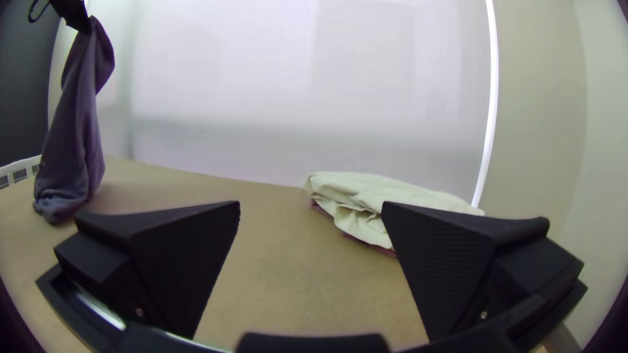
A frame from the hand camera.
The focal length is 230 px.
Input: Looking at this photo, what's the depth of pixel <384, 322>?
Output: The camera is 7.0 in from pixel <384, 322>.
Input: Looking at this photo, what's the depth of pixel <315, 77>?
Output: The camera is 24.0 in from pixel <315, 77>.
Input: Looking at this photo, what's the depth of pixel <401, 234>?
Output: The camera is 3.3 in from pixel <401, 234>.
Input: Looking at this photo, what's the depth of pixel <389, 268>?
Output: The camera is 10.8 in from pixel <389, 268>.
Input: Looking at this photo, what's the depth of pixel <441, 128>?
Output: The camera is 24.0 in from pixel <441, 128>.
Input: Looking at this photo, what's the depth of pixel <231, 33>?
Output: The camera is 23.4 in from pixel <231, 33>.
